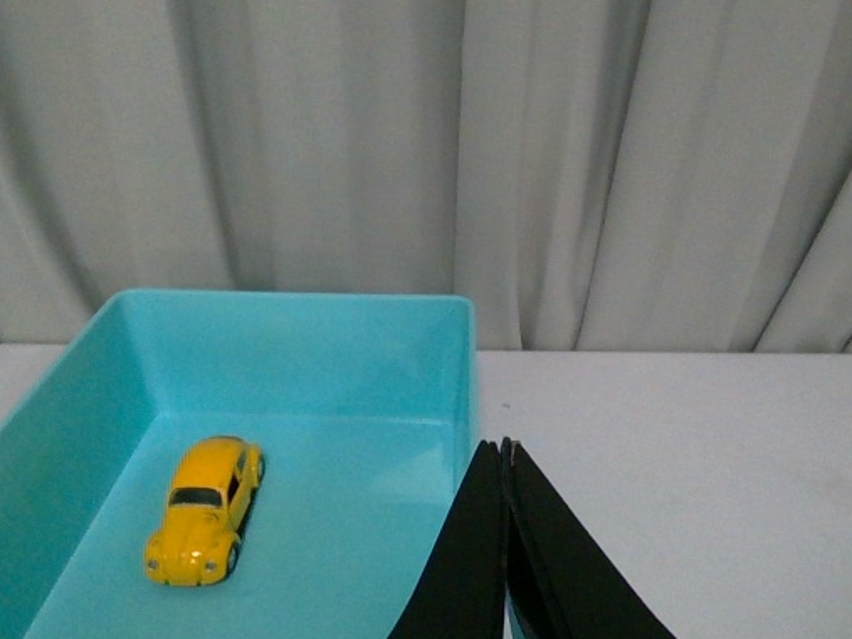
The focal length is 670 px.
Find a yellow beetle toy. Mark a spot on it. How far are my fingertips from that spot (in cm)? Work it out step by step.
Where the fingertips would meet: at (485, 445), depth ~ 10.2 cm
Yellow beetle toy: at (204, 508), depth ~ 37.8 cm
Ahead = object depth - fingertip depth = 37.8 - 10.2 = 27.6 cm
Right of the fingertips ~ -13.4 cm
Down from the fingertips ~ 9.4 cm
Total distance = sqrt(ahead**2 + right**2 + down**2) = sqrt(27.6**2 + (-13.4)**2 + 9.4**2) = 32.1 cm
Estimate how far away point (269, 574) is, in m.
0.38
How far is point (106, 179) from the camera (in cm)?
48.6
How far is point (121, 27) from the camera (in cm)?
41.4
